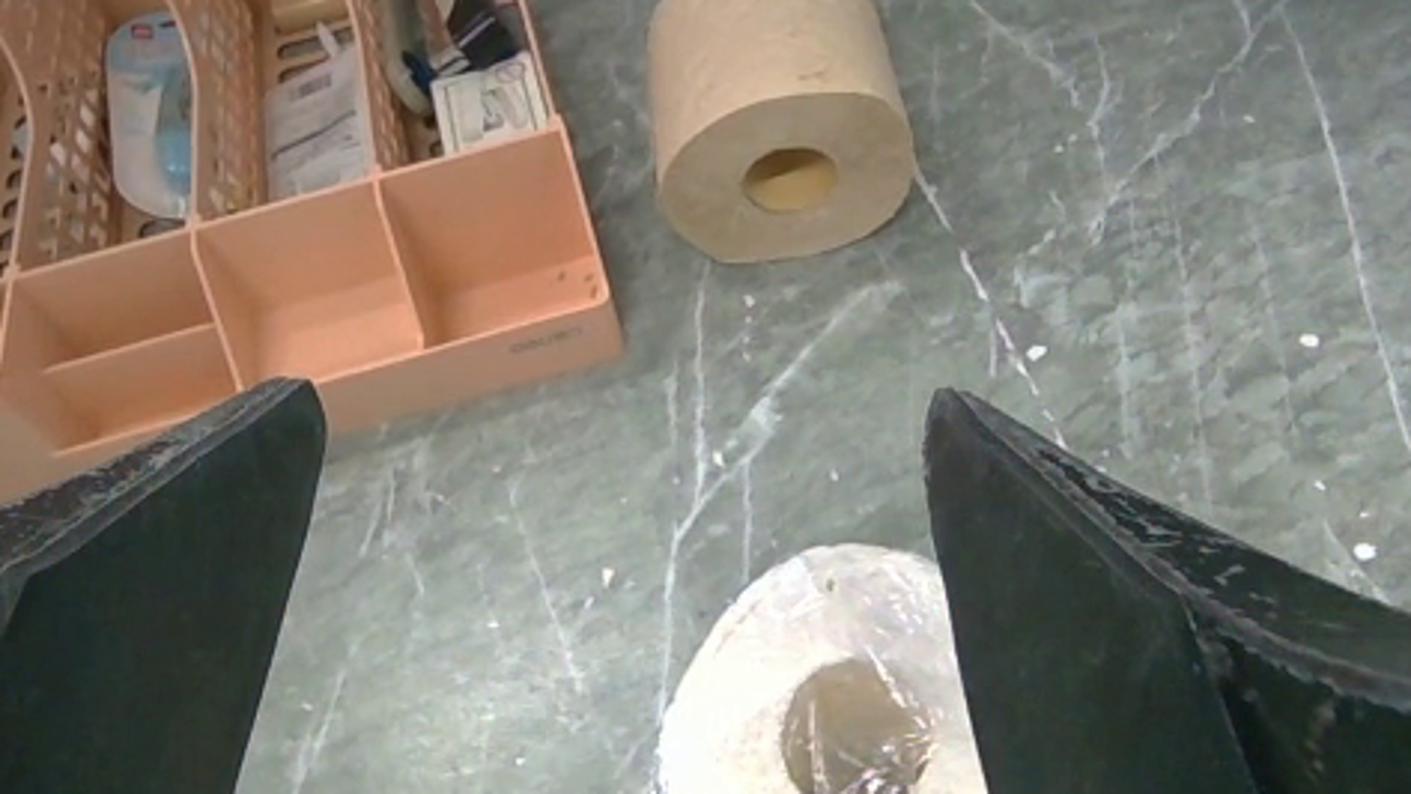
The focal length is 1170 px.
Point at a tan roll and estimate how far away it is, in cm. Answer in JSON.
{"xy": [783, 138], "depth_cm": 49.3}
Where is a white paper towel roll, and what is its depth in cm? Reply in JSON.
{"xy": [824, 789], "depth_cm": 30.5}
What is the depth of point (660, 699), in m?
0.434
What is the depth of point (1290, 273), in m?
0.510
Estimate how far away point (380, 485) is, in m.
0.507
